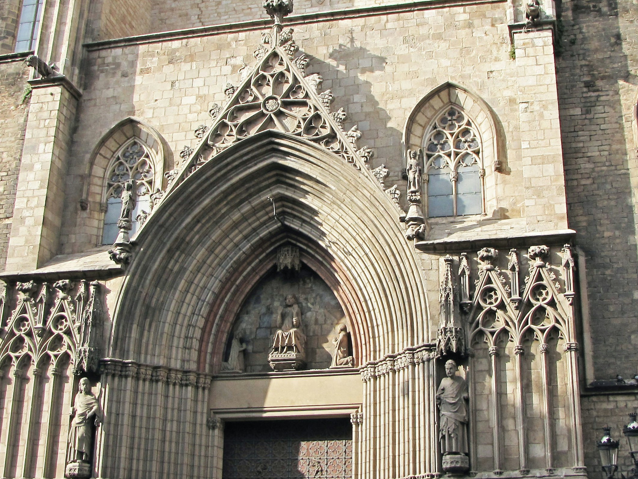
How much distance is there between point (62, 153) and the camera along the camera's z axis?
16.9 m

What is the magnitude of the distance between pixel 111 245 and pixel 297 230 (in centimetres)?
336

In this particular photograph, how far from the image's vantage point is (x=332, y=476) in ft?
48.9

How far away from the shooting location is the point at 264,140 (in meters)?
15.6

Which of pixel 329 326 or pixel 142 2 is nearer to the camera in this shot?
pixel 329 326

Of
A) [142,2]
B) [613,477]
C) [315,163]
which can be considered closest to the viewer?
[613,477]

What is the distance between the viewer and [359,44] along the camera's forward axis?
1620cm

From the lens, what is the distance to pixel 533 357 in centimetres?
1320

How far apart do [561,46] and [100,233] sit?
28.5ft

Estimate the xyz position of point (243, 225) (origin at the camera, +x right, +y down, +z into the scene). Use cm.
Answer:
(-130, -23, 1597)

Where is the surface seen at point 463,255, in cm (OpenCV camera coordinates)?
(218, 24, 1389)

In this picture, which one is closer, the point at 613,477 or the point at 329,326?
the point at 613,477

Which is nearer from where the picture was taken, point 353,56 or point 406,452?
point 406,452

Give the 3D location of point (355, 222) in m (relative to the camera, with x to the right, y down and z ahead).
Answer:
(0.60, -0.27, 15.06)

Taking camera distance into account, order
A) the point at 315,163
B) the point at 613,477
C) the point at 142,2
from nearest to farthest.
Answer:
the point at 613,477 → the point at 315,163 → the point at 142,2

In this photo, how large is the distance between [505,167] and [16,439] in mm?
8952

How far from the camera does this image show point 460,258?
1385 cm

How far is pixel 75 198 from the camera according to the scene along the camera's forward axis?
16722 millimetres

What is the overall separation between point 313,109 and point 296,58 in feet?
3.83

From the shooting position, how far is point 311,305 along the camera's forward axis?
52.4 ft

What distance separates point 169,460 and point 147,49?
7.55 m

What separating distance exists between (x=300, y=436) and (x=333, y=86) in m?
5.99

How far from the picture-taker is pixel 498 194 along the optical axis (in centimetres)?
1459
